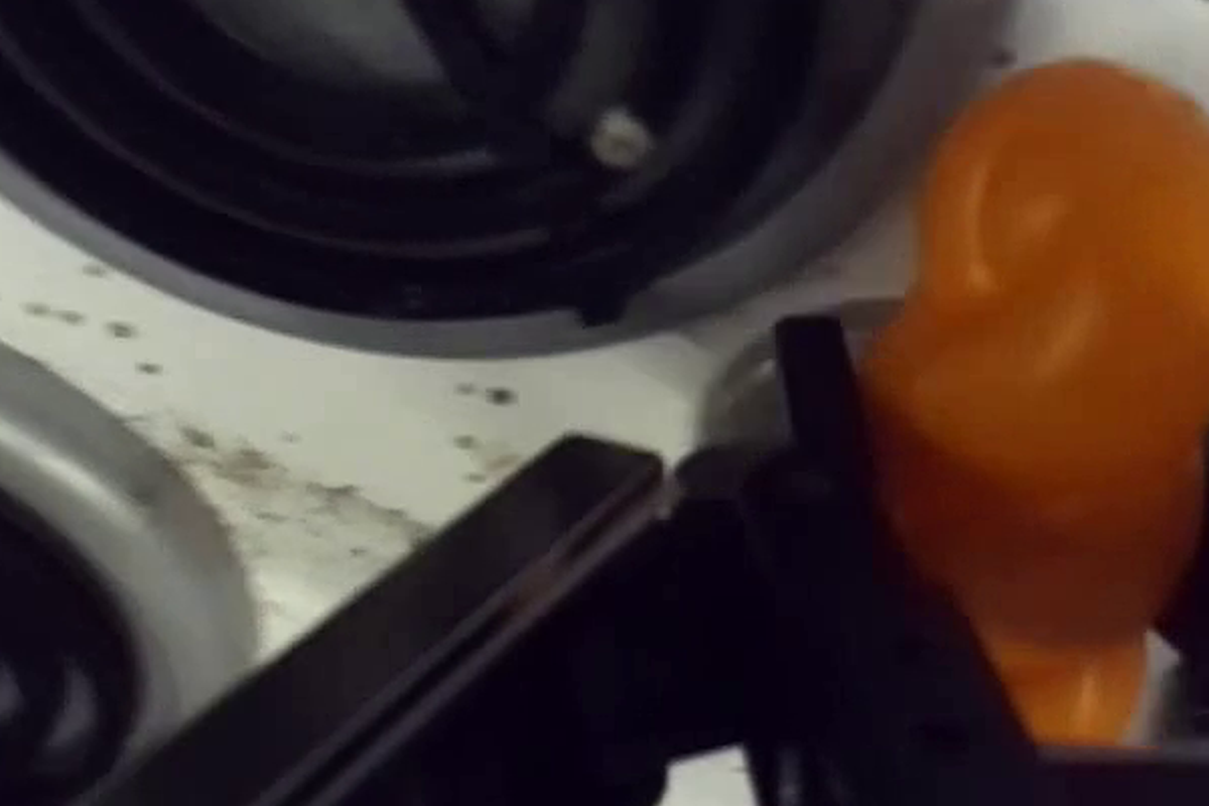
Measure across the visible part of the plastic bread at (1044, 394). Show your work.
True size ≈ 3.3 cm
Edges: (866, 347), (1203, 436)
Size in the image = √((1203 - 866)² + (436 - 347)²) = 349 px
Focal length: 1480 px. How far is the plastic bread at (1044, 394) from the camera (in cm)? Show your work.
Distance from the camera = focal length · true size / size in the image = 1480 · 3.3 / 349 = 14.0 cm
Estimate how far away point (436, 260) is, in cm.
17.7
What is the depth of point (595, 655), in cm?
11.4
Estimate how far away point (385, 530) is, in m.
0.231
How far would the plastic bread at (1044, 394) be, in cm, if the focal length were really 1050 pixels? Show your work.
Distance from the camera = focal length · true size / size in the image = 1050 · 3.3 / 349 = 9.9 cm
